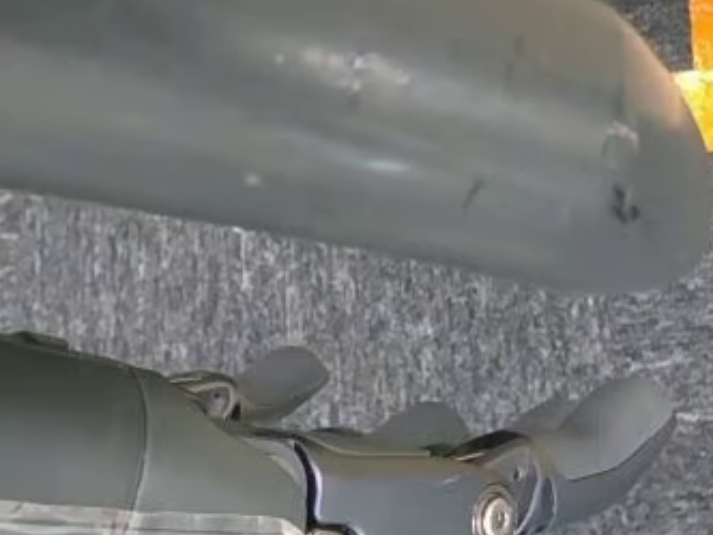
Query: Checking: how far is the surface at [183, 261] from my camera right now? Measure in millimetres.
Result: The camera is 600 mm from the surface at [183, 261].
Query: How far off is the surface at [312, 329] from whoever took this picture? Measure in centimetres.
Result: 57.6 cm from the camera.
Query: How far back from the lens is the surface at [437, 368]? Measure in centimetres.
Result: I'd say 55.5 cm.
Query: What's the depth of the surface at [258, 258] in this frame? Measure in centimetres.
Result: 58.9 cm from the camera.
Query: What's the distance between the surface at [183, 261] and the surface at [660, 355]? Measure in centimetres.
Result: About 28.7 cm, straight-line.
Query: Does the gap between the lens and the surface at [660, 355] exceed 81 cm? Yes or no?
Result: No.
